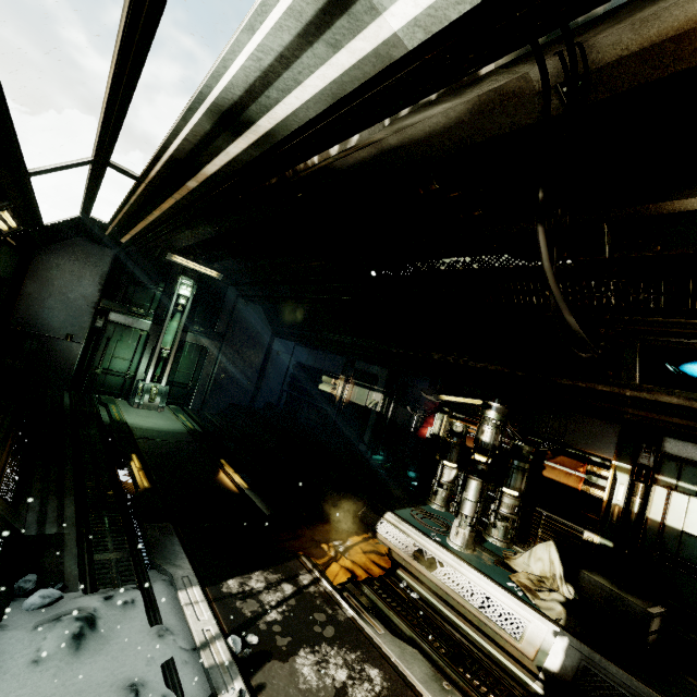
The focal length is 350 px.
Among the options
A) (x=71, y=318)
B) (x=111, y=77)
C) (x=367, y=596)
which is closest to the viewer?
(x=111, y=77)

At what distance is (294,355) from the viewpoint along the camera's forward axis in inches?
529

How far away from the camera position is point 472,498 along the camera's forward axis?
5.58 m

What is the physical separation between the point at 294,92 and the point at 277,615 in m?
4.57

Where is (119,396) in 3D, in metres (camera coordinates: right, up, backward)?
(-6.73, -1.42, -10.23)

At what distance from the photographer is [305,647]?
3.34 meters

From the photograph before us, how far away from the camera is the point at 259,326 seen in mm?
12680

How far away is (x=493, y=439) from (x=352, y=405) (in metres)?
5.29

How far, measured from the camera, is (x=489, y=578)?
486 cm

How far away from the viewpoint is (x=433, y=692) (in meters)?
3.21

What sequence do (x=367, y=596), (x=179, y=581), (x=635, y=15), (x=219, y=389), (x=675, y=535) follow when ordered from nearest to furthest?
(x=635, y=15) → (x=179, y=581) → (x=367, y=596) → (x=675, y=535) → (x=219, y=389)

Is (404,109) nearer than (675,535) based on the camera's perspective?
Yes

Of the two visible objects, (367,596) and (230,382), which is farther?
(230,382)

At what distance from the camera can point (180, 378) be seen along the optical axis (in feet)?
36.8

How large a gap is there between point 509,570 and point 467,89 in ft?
19.9

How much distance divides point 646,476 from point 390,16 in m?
6.72

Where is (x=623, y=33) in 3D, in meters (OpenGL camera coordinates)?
(1.41, 1.62, -1.79)

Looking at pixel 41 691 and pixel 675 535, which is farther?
pixel 675 535

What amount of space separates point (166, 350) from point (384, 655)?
953 centimetres

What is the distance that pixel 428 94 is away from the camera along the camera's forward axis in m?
2.06

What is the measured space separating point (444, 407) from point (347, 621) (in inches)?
199

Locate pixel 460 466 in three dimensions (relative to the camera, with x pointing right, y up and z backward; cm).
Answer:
(246, -260, -768)

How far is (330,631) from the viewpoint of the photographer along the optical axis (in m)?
3.64
